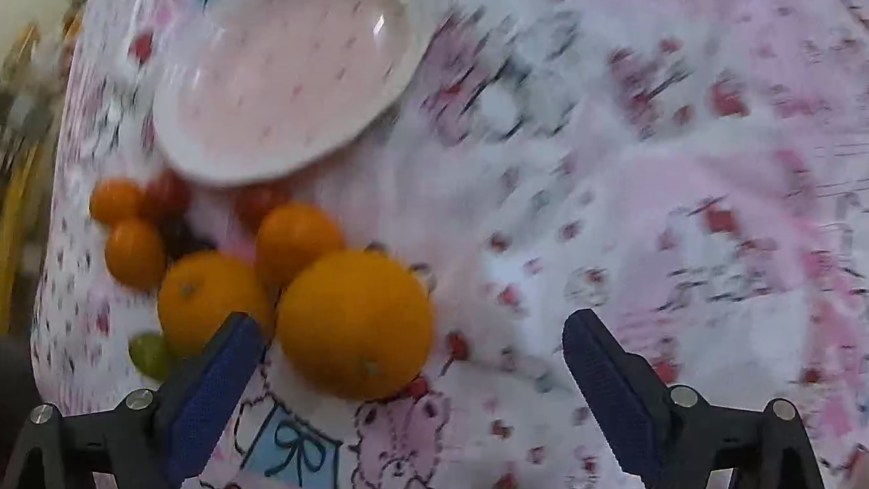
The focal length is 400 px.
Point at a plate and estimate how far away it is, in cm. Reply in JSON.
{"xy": [279, 76], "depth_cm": 25.2}
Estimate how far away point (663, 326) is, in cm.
14.2
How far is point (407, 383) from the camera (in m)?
0.148
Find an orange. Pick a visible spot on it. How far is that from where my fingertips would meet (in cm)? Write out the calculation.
Where the fingertips would meet: pixel (416, 315), depth ≈ 12.9 cm
Orange: pixel (355, 319), depth ≈ 13.7 cm
Ahead = object depth - fingertip depth = 13.7 - 12.9 = 0.8 cm
Right of the fingertips ≈ -2.2 cm
Down from the fingertips ≈ 0.4 cm
Straight-line distance = √(ahead² + right² + down²) = √(0.8² + (-2.2)² + 0.4²) = 2.4 cm
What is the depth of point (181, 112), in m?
0.237
